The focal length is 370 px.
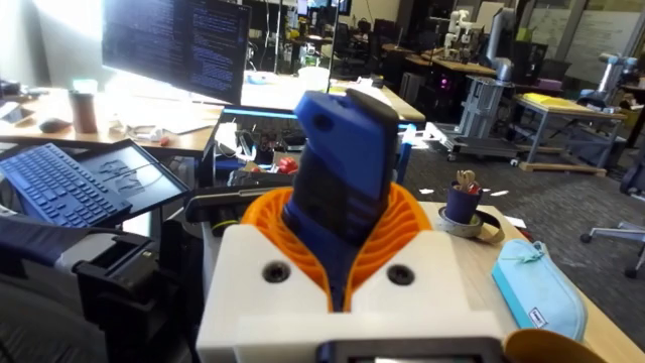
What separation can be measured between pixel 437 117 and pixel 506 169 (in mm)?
1366

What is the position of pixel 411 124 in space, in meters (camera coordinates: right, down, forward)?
(0.459, -0.282, 2.002)

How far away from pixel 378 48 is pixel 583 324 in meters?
5.217

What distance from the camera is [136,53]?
144.3cm

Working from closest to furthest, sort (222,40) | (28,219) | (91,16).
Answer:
(28,219), (222,40), (91,16)

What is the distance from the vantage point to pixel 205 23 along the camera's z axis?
4.366 ft

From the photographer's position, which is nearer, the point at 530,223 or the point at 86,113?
the point at 86,113

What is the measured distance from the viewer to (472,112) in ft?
13.855

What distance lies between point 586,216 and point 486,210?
2758 millimetres

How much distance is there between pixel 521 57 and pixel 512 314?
14.759 feet

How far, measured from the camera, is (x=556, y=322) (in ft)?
1.744

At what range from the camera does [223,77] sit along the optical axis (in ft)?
4.508

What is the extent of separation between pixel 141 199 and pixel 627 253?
10.362 ft

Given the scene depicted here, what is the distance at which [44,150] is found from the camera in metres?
0.911

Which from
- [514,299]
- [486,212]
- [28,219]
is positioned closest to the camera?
[28,219]

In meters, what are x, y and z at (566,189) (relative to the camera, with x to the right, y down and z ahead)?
(2.323, 0.123, 3.566)

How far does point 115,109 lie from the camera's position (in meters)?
1.644

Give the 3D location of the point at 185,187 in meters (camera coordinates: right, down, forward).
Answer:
(-0.321, 0.024, 0.839)

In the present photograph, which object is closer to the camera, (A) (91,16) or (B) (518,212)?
(A) (91,16)

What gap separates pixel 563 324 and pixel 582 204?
337.7cm

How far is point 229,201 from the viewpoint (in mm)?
256

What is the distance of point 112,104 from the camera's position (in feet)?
5.558

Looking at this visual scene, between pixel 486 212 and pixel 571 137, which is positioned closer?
pixel 486 212
